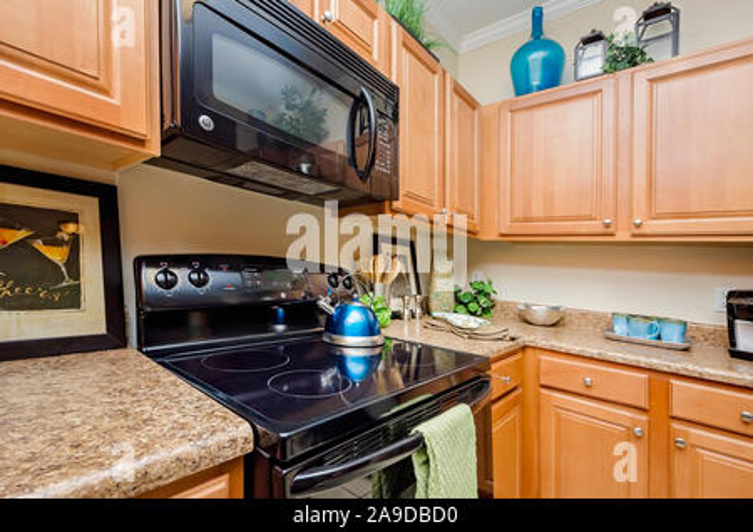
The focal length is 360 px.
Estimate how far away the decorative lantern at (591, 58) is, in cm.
168.3
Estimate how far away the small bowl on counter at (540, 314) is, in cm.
179.5
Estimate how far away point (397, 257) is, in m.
1.887
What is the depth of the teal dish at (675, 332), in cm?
145.1
